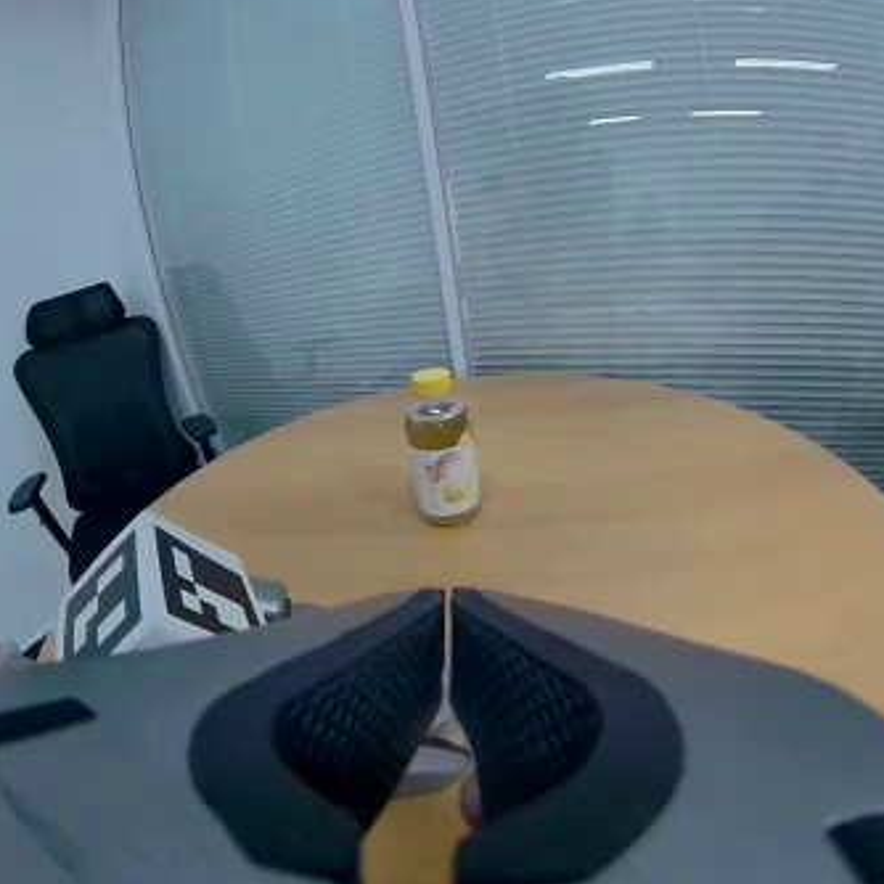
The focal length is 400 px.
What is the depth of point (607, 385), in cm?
75.1
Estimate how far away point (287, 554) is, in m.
0.42
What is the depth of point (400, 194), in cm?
82.1
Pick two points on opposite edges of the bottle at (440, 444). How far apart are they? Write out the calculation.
Real size ≈ 17.0 cm
Endpoints: (430, 368), (451, 523)
Size in the image = √((451 − 430)² + (523 − 368)²) = 156 px
